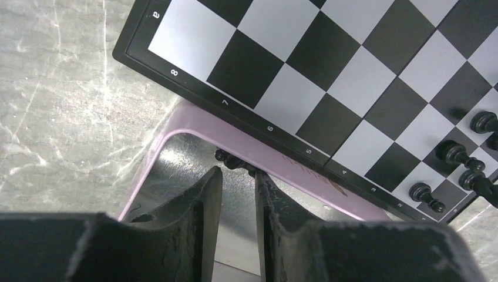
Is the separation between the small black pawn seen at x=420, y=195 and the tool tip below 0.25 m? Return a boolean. true
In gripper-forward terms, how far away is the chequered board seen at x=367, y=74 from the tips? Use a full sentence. The remaining forward travel before the fingers are even with the chequered board is 0.045 m.
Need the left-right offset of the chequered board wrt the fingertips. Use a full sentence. Compared with the fingertips, the chequered board sits off to the side by 0.076 m right.
